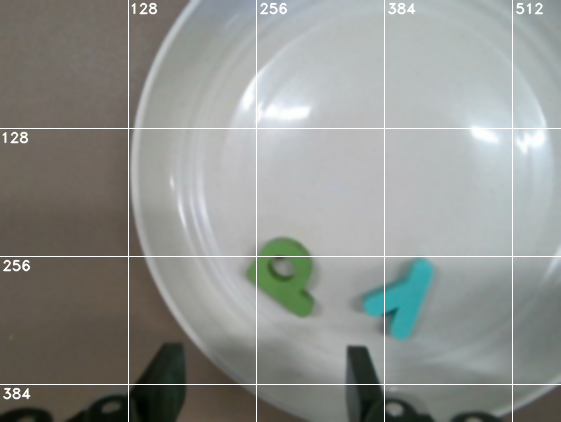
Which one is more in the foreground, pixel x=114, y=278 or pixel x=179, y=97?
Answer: pixel x=179, y=97
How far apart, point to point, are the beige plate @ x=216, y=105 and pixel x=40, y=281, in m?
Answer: 0.12 m
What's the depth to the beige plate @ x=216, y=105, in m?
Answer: 0.18 m
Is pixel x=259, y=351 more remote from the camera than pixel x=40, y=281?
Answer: no
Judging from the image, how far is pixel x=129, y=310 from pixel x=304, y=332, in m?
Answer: 0.08 m
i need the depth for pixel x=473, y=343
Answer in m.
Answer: 0.18 m
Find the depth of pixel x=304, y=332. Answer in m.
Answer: 0.19 m
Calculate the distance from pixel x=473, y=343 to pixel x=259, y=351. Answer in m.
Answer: 0.09 m
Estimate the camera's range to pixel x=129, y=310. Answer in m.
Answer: 0.21 m
